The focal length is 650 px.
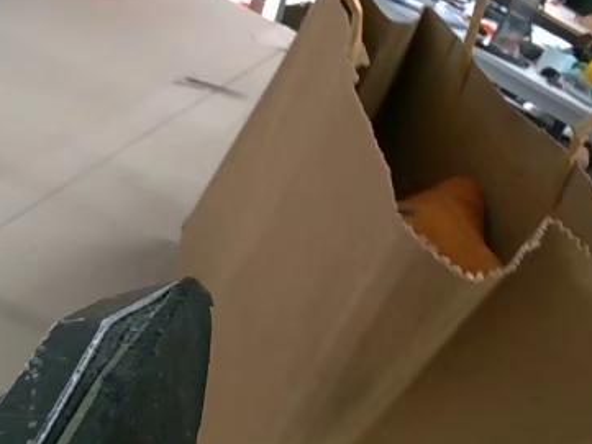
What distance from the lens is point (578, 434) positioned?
0.132 metres

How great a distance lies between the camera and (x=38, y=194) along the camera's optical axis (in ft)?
1.075

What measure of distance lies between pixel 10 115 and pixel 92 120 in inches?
1.83

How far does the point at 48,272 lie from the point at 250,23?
19.04 inches

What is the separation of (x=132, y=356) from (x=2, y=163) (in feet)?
0.989

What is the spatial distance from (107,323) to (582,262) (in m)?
0.082

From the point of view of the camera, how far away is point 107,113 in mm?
422

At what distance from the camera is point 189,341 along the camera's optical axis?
0.089 metres

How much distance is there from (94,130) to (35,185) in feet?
0.257

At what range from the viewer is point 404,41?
252mm

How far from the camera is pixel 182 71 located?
0.529 metres

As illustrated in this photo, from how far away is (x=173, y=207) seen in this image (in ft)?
1.182

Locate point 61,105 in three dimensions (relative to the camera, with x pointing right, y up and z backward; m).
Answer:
(-0.141, 0.070, -0.410)

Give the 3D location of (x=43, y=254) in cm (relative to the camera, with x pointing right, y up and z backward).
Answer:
(-10.9, -1.5, -29.2)

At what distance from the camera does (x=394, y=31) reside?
247 millimetres

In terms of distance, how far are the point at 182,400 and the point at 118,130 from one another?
1.142 feet

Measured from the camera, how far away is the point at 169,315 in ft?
0.269

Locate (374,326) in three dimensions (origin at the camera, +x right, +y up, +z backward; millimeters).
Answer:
(14, -19, -114)
